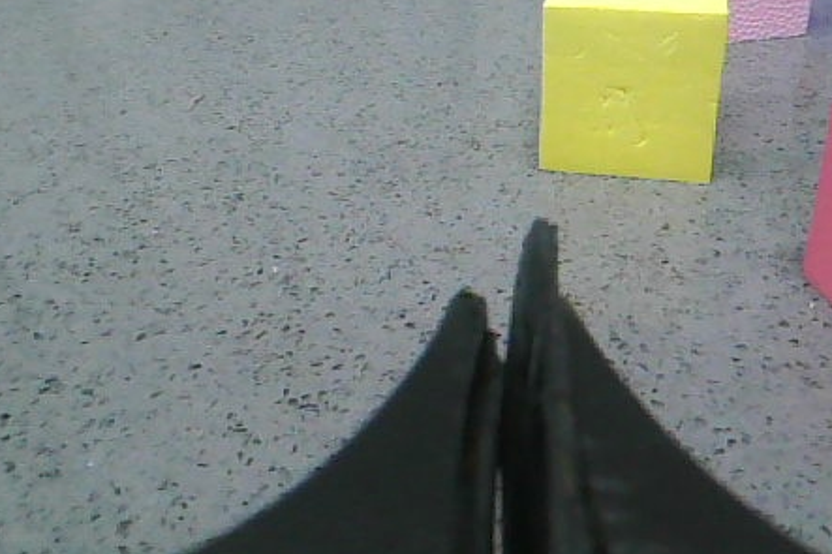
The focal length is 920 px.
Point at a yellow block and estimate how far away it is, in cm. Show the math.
Pixel: (633, 29)
Opposite edges: (543, 62), (719, 74)
Apparent span = √((719 - 543)² + (74 - 62)²) = 176 px
Real span ≈ 5.8 cm
Depth = focal length × real span / apparent span = 920 × 5.8 / 176 = 30.3 cm
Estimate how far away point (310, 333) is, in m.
0.244
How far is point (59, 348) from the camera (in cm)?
23.9
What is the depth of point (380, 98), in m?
0.384
